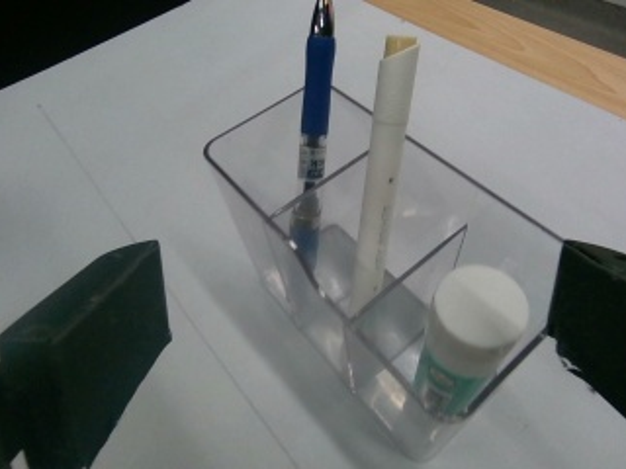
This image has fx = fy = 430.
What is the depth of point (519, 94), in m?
0.314
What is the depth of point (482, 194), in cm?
13.9
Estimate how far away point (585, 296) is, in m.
0.083
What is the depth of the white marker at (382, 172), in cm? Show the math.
True size ≈ 1.2 cm
Endpoints: (366, 170), (398, 175)
Size in pixels = √((398 - 366)² + (175 - 170)²) = 32 px
Distance from the camera = focal length × true size / size in pixels = 430 × 1.2 / 32 = 16.1 cm
